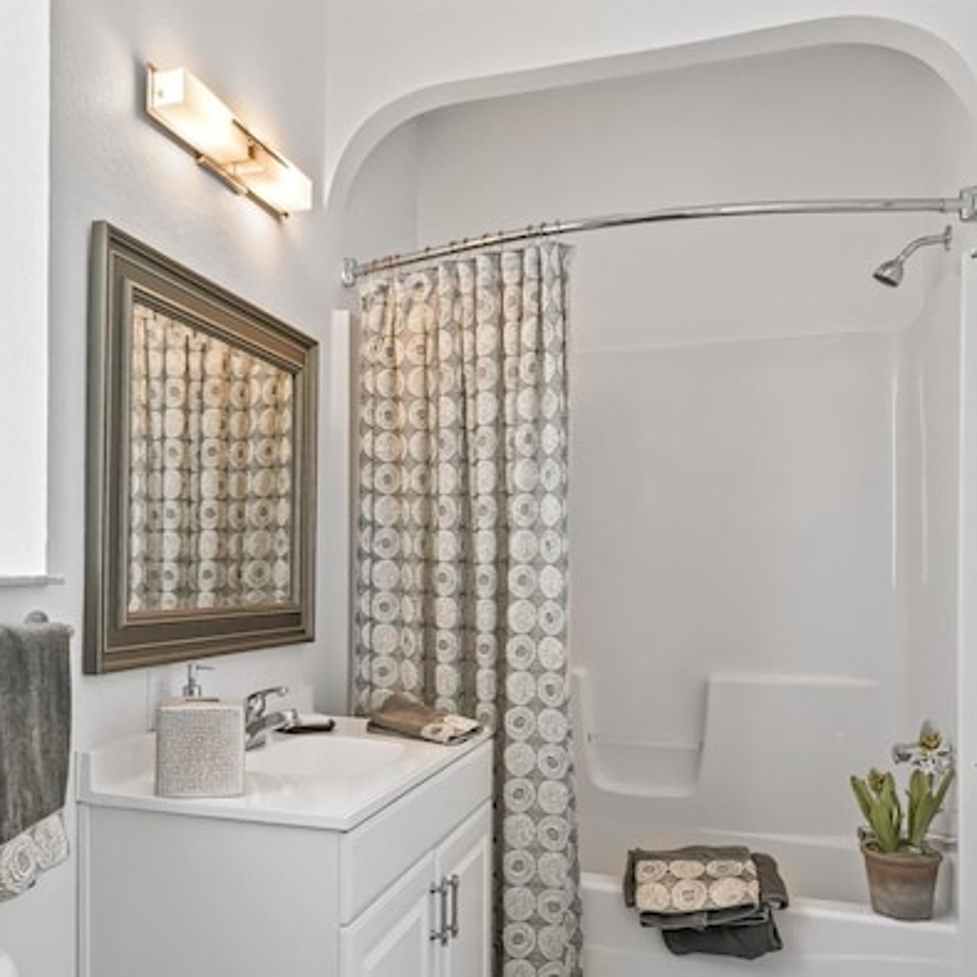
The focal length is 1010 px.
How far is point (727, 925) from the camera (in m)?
2.34
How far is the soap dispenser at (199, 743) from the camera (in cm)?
164.7
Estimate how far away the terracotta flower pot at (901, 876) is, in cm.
229.9
